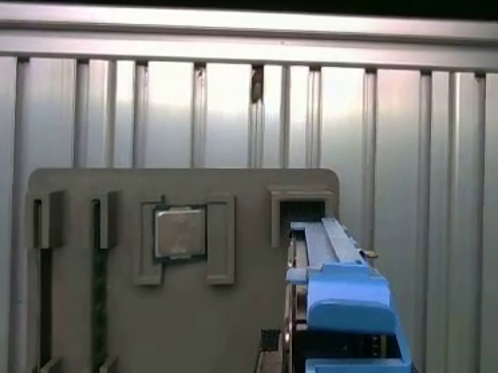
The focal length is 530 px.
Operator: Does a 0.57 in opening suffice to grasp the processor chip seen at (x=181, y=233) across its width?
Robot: no
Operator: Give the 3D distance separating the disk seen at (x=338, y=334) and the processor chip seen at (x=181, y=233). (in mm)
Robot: Estimated: 248 mm.
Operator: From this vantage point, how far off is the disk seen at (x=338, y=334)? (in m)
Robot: 0.116 m.
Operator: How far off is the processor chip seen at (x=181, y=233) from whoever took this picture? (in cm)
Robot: Its depth is about 34.7 cm.
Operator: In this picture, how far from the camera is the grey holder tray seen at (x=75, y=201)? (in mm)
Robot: 348 mm from the camera.
